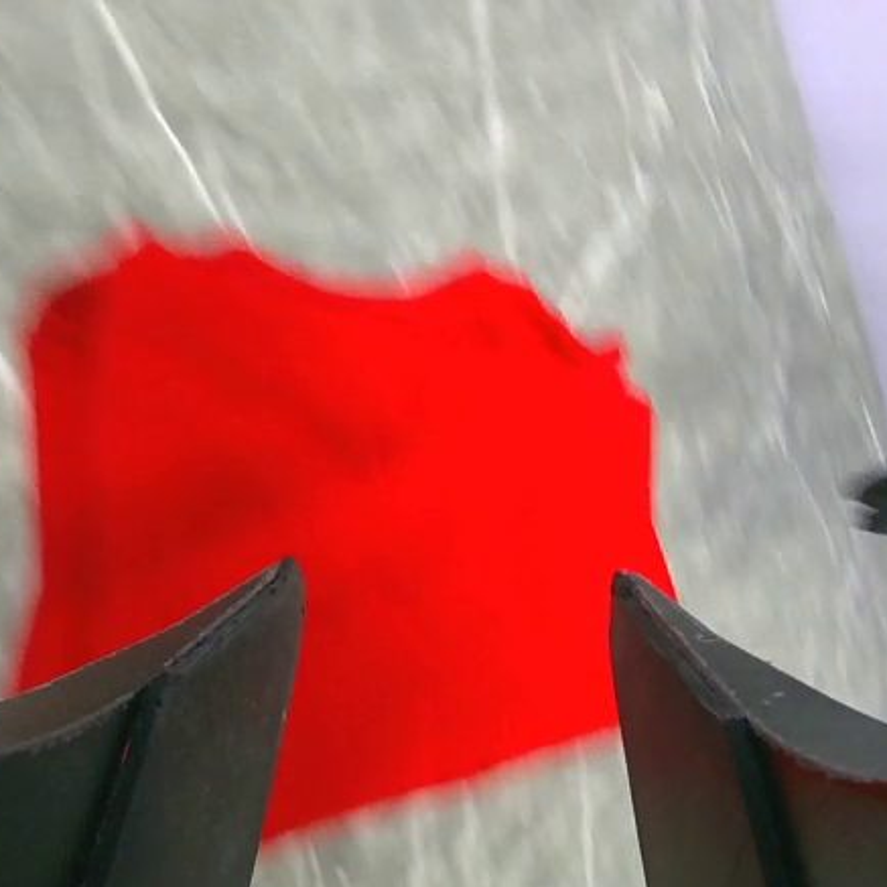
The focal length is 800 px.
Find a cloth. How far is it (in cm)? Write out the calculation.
Pixel: (429, 445)
Edges: (334, 819), (356, 284)
Apparent span = sqrt((356 - 334)^2 + (819 - 284)^2) = 535 px
Physical span: about 22.4 cm
Distance = focal length * physical span / apparent span = 800 * 22.4 / 535 = 33.5 cm
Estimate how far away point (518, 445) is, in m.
0.392
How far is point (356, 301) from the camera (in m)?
0.350
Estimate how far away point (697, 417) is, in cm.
50.7
